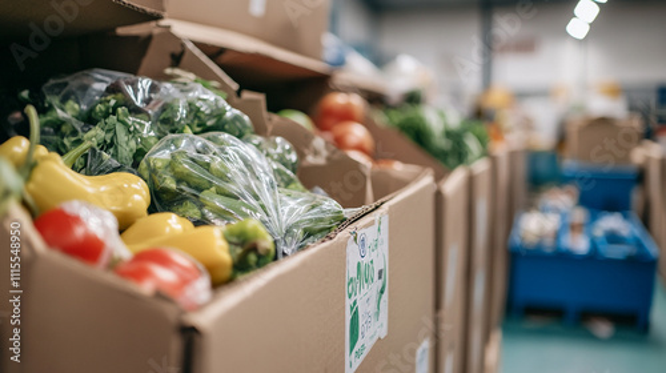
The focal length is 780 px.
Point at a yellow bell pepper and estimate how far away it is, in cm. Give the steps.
Position in the image: (183, 241)
Edge pixels: (133, 224), (232, 260)
Span in pixels = √((232 − 133)² + (260 − 224)²) = 105 px
Physical span ≈ 9.5 cm
Distance from the camera = focal length × physical span / span in pixels = 780 × 9.5 / 105 = 70.6 cm
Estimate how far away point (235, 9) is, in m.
1.221
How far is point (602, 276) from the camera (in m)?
2.805
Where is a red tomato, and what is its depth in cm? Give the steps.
Position in the image: (168, 276)
Edge pixels: (121, 263), (211, 291)
Span in pixels = √((211 − 121)² + (291 − 263)²) = 94 px
Physical span ≈ 7.5 cm
Distance from the camera = focal length × physical span / span in pixels = 780 × 7.5 / 94 = 62.2 cm
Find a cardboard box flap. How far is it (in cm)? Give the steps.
Position in the image: (184, 60)
Edge pixels: (105, 36), (264, 107)
Span in pixels = √((264 − 105)² + (107 − 36)²) = 174 px
Physical span ≈ 23.4 cm
Distance from the camera = focal length × physical span / span in pixels = 780 × 23.4 / 174 = 104.9 cm
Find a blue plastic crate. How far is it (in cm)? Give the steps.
Position in the image: (585, 277)
Edge pixels: (510, 279), (654, 275)
Span in pixels = √((654 − 510)² + (279 − 275)²) = 144 px
Physical span ≈ 52.7 cm
Distance from the camera = focal length × physical span / span in pixels = 780 × 52.7 / 144 = 285.5 cm
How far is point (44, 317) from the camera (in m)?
0.616
